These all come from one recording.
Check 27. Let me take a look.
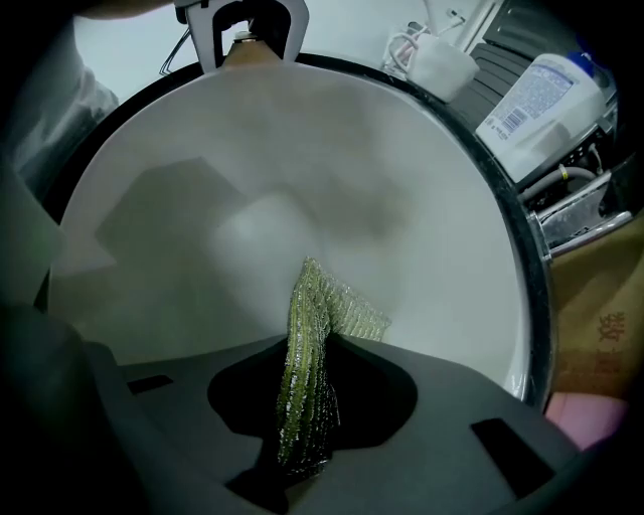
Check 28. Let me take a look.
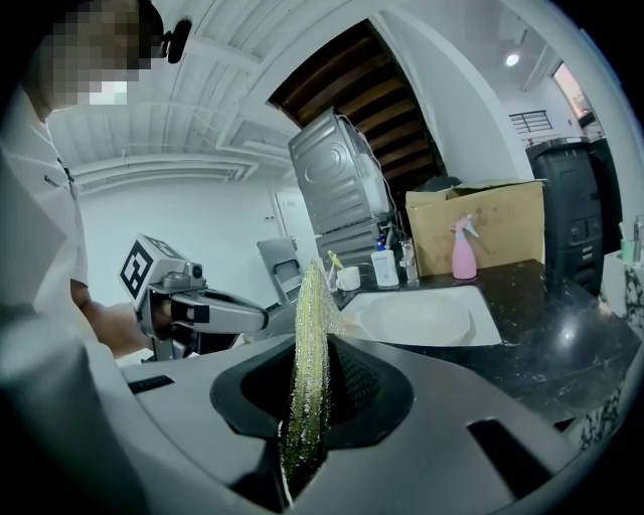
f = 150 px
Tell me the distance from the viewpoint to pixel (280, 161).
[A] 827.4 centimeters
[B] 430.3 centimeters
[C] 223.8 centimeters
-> C
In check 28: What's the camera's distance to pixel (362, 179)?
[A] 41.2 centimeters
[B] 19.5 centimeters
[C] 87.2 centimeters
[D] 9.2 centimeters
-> C
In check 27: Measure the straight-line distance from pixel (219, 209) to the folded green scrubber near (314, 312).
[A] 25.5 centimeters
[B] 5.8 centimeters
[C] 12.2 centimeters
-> C
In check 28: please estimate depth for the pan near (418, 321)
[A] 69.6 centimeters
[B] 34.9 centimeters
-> B
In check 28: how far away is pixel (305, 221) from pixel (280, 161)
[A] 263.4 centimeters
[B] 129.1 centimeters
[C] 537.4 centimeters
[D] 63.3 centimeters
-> B
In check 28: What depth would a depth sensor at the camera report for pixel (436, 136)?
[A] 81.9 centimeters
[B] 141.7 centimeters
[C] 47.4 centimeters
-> B
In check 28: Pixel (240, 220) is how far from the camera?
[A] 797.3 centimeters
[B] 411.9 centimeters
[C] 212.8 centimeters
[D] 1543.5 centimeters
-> C
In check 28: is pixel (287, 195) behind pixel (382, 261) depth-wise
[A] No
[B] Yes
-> B
